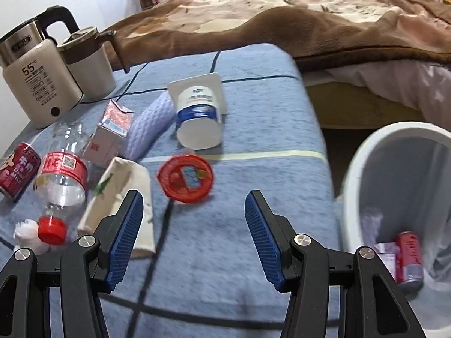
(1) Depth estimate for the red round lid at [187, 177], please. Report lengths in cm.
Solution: Close to 19.1 centimetres.
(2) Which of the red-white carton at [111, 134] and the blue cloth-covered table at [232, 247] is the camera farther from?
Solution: It's the red-white carton.
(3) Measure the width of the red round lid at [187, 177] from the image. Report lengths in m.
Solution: Probably around 0.046 metres.
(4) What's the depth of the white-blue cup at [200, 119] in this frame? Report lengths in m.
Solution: About 0.216 metres from the camera.
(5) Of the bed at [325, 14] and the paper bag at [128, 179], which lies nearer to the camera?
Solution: The paper bag is nearer.
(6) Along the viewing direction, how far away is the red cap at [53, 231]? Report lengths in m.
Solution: I'd estimate 0.170 metres.
